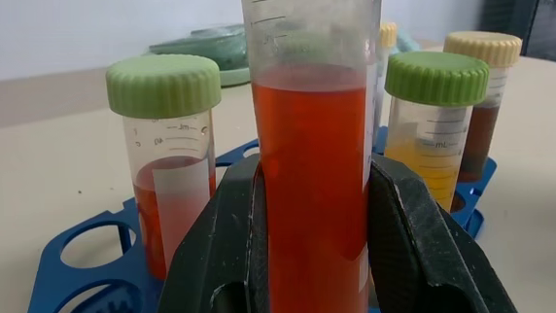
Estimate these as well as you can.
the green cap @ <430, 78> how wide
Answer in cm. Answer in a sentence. Edge to edge, the green cap @ <430, 78> spans 3.2 cm.
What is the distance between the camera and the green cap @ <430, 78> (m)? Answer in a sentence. The camera is separated from the green cap @ <430, 78> by 0.124 m.
